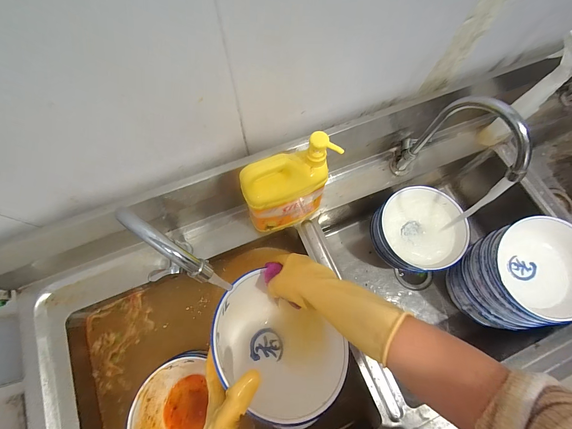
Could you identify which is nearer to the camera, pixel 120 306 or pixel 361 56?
pixel 361 56

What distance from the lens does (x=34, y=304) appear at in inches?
21.33

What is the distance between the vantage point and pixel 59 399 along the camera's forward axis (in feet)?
1.59

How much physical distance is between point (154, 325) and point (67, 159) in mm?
384

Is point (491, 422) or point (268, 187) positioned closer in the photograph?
point (491, 422)

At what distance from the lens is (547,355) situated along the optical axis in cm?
52.5

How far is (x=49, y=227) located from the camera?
0.47m

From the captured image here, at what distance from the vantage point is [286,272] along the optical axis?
0.38 m

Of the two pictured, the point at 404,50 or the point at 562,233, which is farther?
the point at 562,233

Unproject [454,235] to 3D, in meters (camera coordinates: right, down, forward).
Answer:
(0.404, 0.052, 0.638)

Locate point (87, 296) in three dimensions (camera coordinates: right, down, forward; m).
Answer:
(-0.411, 0.171, 0.551)

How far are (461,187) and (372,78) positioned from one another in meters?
0.51

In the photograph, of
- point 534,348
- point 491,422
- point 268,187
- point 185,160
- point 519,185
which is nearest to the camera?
point 491,422

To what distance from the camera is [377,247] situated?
2.216ft

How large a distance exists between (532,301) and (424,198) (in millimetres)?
305

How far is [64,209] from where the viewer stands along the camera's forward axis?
45.7 cm

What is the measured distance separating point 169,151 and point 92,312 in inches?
16.30

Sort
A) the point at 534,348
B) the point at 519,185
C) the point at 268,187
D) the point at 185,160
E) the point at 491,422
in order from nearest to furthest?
the point at 491,422
the point at 268,187
the point at 185,160
the point at 534,348
the point at 519,185

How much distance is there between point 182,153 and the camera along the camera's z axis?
17.94 inches

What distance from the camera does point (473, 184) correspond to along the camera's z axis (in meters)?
0.77

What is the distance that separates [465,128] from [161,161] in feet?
2.39

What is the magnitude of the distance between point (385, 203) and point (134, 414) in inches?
26.55

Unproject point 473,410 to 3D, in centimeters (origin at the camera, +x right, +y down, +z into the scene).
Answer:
(17.5, 18.3, 24.9)
